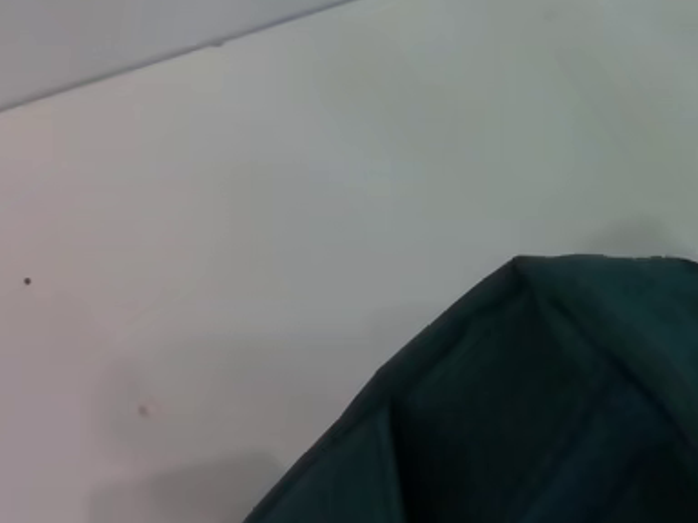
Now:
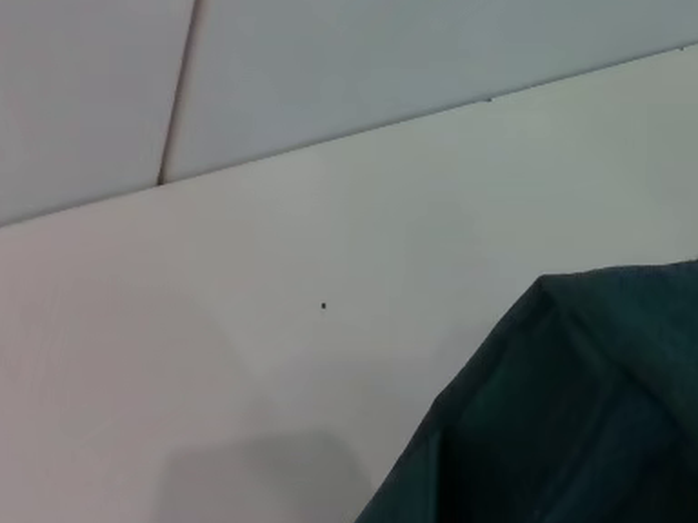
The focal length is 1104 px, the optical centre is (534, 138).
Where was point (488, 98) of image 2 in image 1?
[222, 41]
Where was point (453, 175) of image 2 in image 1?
[185, 124]
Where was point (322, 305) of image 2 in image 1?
[33, 276]
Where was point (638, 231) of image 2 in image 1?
[393, 164]
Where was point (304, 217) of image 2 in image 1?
[9, 184]
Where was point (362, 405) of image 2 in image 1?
[84, 376]
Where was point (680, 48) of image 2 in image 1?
out of view
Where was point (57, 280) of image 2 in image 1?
out of view
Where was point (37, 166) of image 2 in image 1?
out of view
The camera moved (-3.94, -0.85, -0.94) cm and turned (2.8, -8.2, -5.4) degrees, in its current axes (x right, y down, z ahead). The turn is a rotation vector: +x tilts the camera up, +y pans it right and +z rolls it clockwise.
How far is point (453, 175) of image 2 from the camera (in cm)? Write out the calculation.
Match in image 1: (185, 124)
Lens distortion: small
Without the rotation = (185, 124) rotated by (-2.8, 8.2, 5.4) degrees = (352, 153)
Disparity in x = 352 - 453 = -101 px
Pixels from centre = 352 - 534 = -182 px
Depth = (focal length × move right - pixels from centre × move ahead) / disparity = (1104 × (-3.94) - (-182) × (-0.94)) / (-101) = (-4349.76 - 171.08) / (-101) = -4520.84 / (-101) = 44.8 cm
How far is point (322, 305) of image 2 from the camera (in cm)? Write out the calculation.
Match in image 1: (33, 276)
Lens distortion: too large to triangulate
Depth ≈ 39.0 cm
